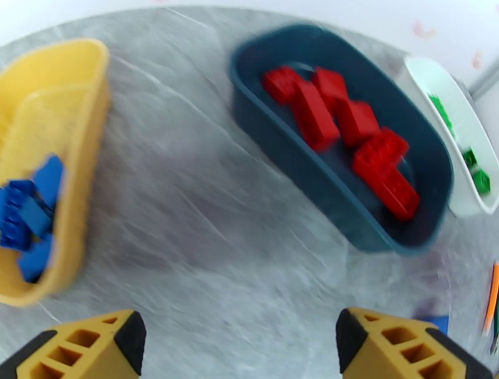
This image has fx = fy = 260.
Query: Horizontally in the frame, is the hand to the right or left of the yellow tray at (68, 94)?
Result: Right
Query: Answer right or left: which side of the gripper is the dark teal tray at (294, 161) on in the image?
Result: Right
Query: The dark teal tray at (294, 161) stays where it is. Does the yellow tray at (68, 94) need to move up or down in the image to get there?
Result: Down
